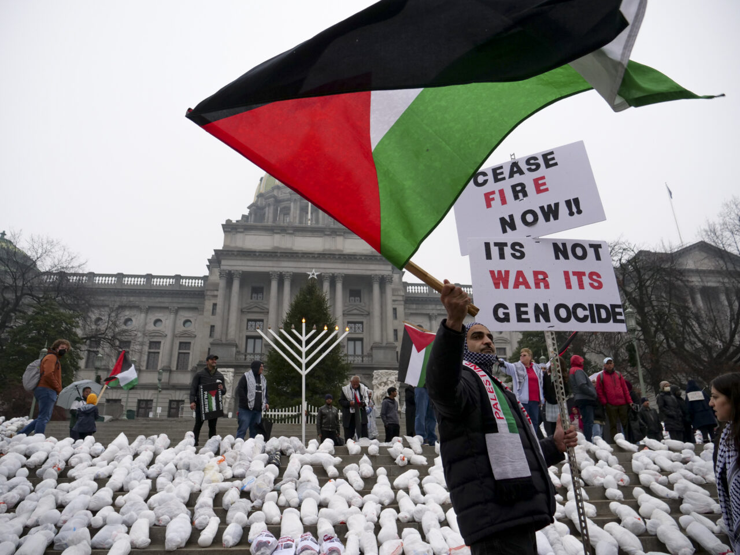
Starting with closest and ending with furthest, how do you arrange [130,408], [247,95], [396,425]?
[247,95]
[396,425]
[130,408]

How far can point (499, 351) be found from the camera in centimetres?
5884

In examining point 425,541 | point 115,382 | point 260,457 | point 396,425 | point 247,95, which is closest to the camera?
point 247,95

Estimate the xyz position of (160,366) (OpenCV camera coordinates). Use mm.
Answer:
(-20263, 8636, 54750)

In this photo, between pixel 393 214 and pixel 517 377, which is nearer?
pixel 393 214

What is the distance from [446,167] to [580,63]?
1.17m

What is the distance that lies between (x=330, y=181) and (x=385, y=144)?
453 mm

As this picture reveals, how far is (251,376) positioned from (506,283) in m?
7.84

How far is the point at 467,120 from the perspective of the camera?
365 cm

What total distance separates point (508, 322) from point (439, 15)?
247 centimetres

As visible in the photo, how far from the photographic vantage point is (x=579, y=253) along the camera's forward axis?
4934 millimetres

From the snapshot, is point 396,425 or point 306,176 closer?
point 306,176

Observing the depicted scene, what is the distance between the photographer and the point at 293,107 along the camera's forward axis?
3449 mm

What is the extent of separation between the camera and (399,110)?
11.8 ft

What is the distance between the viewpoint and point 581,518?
3654mm

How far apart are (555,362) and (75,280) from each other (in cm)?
5319

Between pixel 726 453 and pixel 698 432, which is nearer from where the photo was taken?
pixel 726 453

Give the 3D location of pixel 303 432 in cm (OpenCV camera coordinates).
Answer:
(-146, 341, 1245)

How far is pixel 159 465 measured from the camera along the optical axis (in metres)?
8.65

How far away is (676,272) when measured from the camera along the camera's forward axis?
3033 cm

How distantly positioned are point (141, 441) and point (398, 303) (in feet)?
160

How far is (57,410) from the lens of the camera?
82.3ft

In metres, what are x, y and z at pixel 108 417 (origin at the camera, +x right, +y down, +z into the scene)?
(-13.34, 7.14, 28.94)
